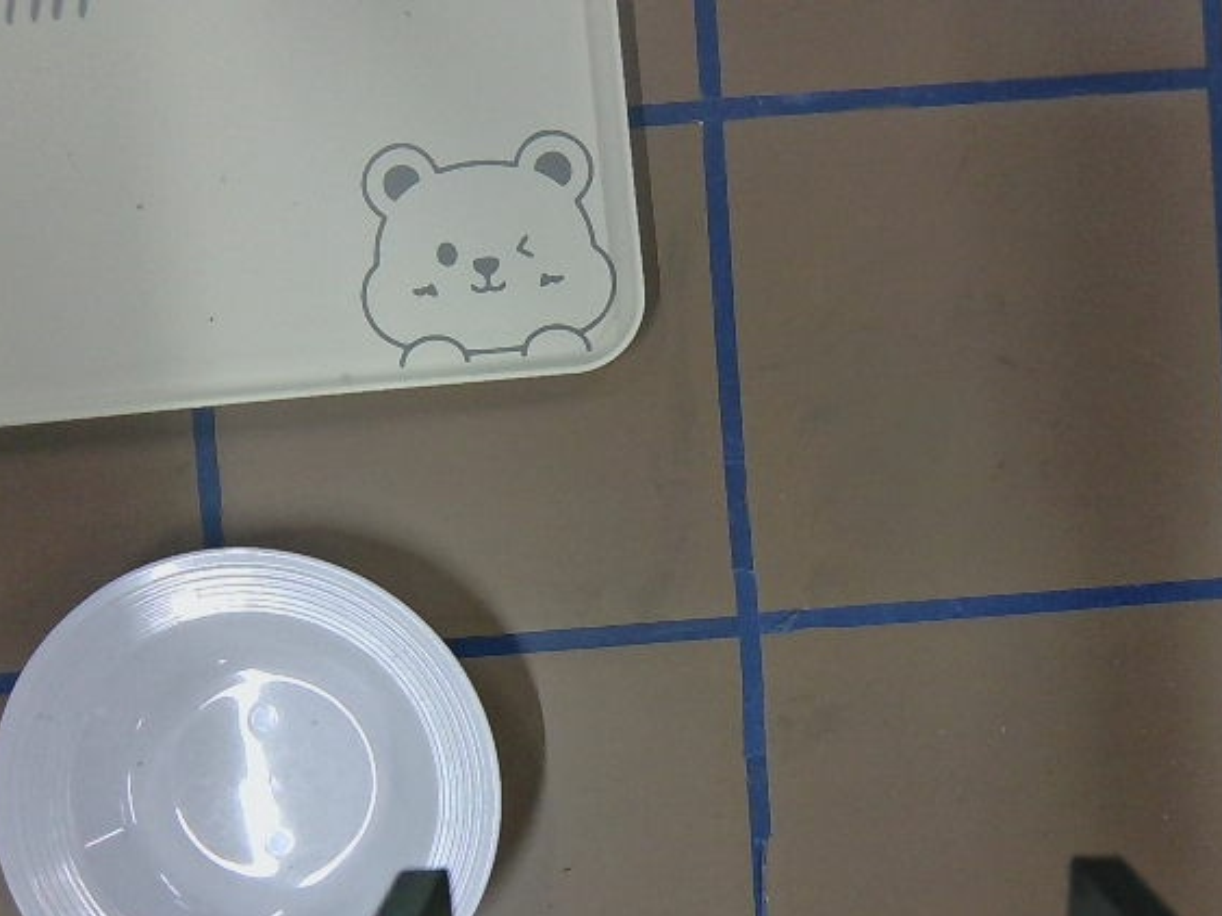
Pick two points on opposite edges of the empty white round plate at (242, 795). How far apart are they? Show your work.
Real size ≈ 22.2 cm
Edge pixels: (17, 903), (459, 667)
Size in the image = √((459 − 17)² + (903 − 667)²) = 501 px
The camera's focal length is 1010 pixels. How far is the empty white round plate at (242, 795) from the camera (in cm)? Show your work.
Distance from the camera = focal length × real size ÷ size in the image = 1010 × 22.2 ÷ 501 = 44.8 cm
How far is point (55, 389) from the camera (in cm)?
46.2
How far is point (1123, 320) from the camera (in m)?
0.472
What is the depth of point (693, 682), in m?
0.477
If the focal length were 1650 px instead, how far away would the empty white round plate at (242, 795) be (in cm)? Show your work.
Distance from the camera = focal length × real size ÷ size in the image = 1650 × 22.2 ÷ 501 = 73.1 cm
